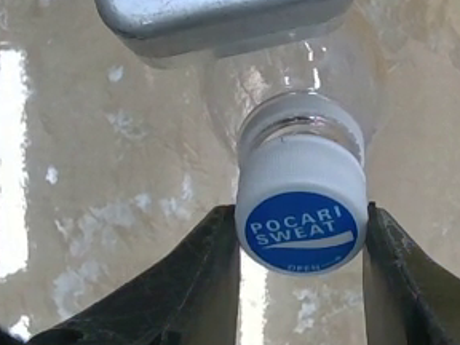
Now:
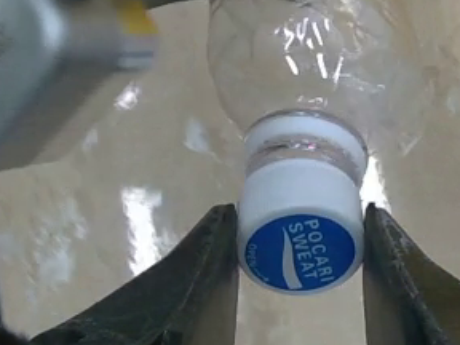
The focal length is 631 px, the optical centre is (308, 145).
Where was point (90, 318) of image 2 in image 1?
on the gripper
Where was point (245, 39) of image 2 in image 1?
moved
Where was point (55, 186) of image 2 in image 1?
[2, 36]
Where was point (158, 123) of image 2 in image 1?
out of view
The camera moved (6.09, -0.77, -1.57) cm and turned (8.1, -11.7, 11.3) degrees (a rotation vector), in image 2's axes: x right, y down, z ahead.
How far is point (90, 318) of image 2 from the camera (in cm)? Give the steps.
Same point in image 1: it moves with the camera, so can't triangulate
Depth by eye ≈ 8.2 cm
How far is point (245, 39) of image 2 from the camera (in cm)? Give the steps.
Same point in image 1: it moved, so can't triangulate
Depth by eye ≈ 17.2 cm
